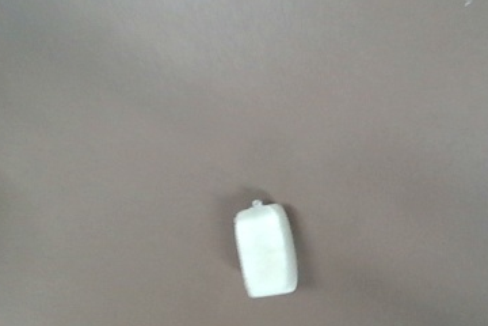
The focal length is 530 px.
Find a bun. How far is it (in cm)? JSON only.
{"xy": [265, 251], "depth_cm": 36.6}
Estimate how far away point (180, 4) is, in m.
0.365
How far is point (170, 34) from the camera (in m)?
0.370
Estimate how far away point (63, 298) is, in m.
0.424
